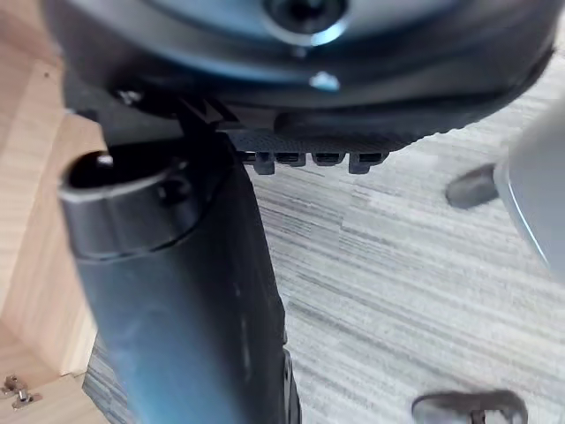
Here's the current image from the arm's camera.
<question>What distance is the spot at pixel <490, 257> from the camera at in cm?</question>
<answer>50.1 cm</answer>
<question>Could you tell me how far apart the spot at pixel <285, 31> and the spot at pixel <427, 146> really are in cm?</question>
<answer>60.3 cm</answer>
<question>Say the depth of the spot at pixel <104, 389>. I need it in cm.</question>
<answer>74.0 cm</answer>
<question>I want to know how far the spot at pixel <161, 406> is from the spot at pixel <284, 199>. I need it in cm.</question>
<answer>60.9 cm</answer>
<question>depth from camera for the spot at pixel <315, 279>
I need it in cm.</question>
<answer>61.5 cm</answer>
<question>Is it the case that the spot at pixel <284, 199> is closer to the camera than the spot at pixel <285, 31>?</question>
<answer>nope</answer>
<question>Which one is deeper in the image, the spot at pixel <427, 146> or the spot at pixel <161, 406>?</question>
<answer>the spot at pixel <427, 146></answer>
